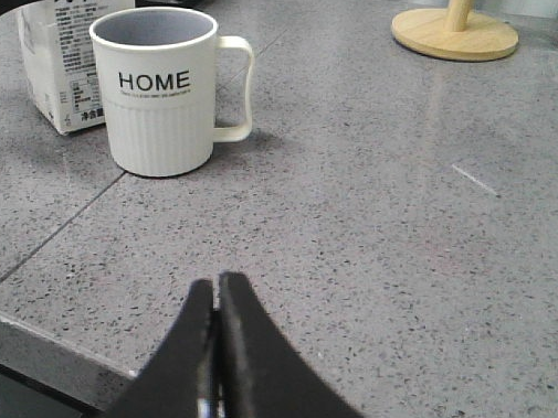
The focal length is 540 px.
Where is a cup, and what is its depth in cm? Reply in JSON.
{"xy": [155, 51], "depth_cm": 32.2}
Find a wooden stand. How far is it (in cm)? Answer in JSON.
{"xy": [454, 32], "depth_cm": 57.8}
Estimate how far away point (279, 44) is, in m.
0.59
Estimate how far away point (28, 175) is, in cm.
38.3
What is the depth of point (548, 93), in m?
0.49
